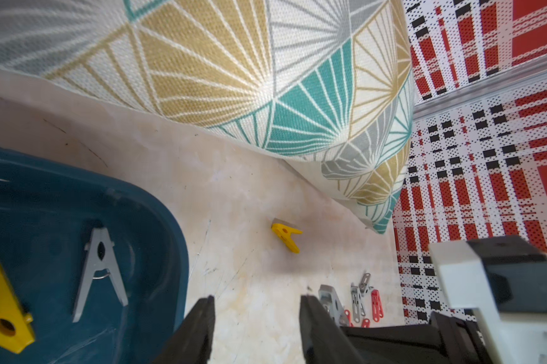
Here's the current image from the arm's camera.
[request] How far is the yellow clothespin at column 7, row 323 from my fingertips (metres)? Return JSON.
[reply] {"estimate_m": 0.139}
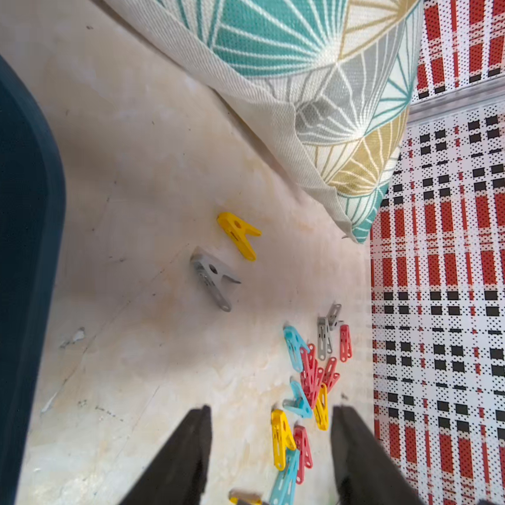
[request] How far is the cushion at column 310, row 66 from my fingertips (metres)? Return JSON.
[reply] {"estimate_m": 0.170}
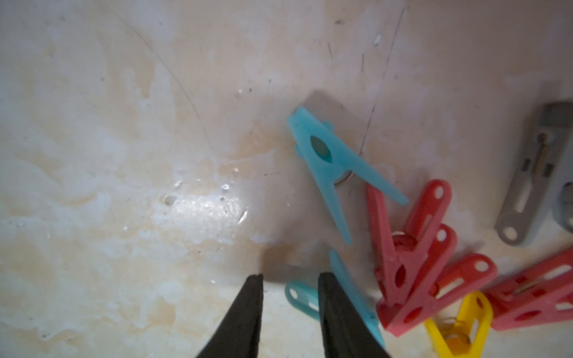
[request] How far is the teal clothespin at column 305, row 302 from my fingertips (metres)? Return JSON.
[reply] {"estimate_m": 0.018}
